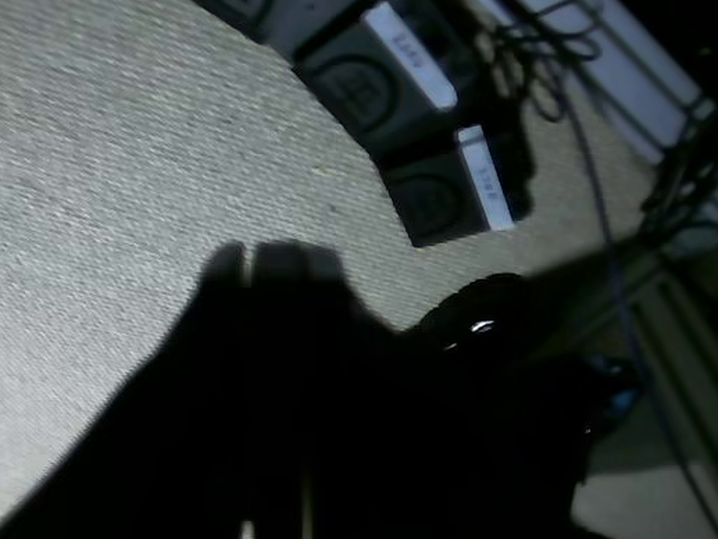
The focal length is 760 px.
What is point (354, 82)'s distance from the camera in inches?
23.74

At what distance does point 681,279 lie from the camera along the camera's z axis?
705 millimetres

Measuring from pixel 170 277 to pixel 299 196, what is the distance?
0.15 meters

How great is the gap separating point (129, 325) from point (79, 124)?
0.23m

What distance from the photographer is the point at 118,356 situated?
31.46 inches

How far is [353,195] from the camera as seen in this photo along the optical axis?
717 millimetres

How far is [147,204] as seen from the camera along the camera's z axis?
0.69 m

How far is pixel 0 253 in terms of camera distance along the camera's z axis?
701 mm

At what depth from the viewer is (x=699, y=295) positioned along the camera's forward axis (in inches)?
27.75

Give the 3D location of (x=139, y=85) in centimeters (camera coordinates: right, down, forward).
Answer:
(-18.0, -14.9, 62.5)

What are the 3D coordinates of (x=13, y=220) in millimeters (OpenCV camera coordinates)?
(-317, -45, 680)

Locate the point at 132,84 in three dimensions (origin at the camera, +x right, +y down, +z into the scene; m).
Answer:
(-0.185, -0.149, 0.623)

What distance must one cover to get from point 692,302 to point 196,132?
0.46 m

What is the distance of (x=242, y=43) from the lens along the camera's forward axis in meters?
0.62

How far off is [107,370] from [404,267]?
0.34 meters

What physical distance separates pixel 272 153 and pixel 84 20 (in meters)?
0.18

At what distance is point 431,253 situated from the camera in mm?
771

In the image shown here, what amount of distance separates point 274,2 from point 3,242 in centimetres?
34.3
